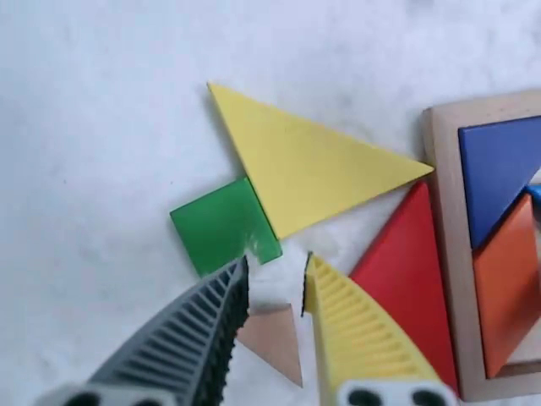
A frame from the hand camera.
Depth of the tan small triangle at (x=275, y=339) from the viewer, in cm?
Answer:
approximately 16.6 cm
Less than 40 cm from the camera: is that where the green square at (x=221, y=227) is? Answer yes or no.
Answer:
yes
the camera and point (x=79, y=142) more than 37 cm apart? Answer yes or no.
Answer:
no
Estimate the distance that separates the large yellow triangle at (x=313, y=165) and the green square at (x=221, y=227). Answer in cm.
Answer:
approximately 4.5 cm
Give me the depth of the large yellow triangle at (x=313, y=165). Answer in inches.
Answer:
approximately 6.1 in
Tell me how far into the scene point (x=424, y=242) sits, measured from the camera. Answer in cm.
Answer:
approximately 15.5 cm
